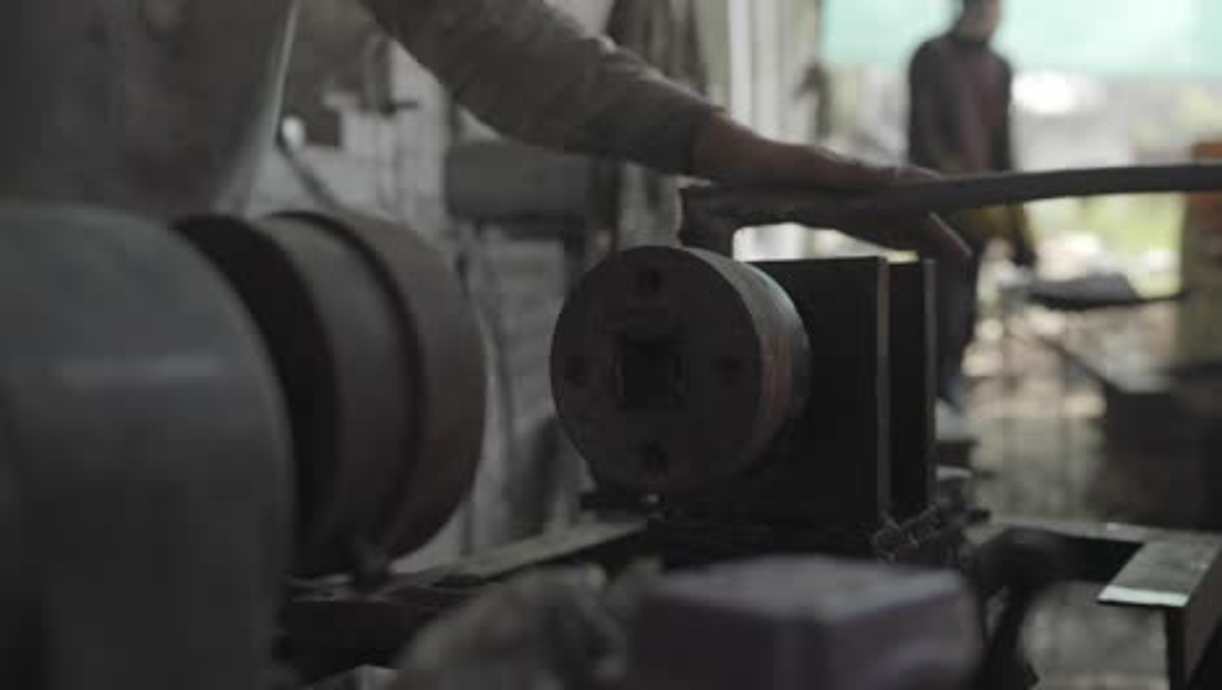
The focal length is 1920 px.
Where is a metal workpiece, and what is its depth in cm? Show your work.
Location: (361, 377)
Edges: (312, 215), (413, 547)
Size in the image = sqrt((413 - 312)^2 + (547 - 215)^2) = 347 px
Physical size: about 22.0 cm
Distance from the camera = focal length * physical size / size in the image = 1920 * 22.0 / 347 = 121.7 cm
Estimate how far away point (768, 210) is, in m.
1.713
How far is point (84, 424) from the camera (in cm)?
99.7
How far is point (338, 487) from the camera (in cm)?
119.0
